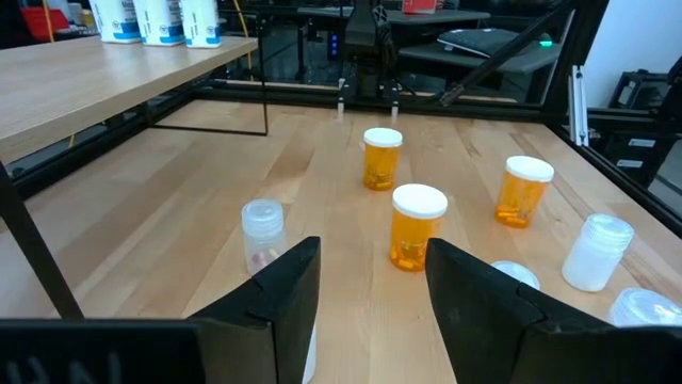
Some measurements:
<question>From the camera's view, to catch the orange bottle at (529, 174) before it topples sideways into the white bottle at (160, 19), put the support on its left or right side?</question>
<answer>Left</answer>
<question>The gripper is over the orange bottle at (529, 174) and must go to the white bottle at (160, 19). Which way across the image should it move, left or right?</question>
<answer>Left</answer>
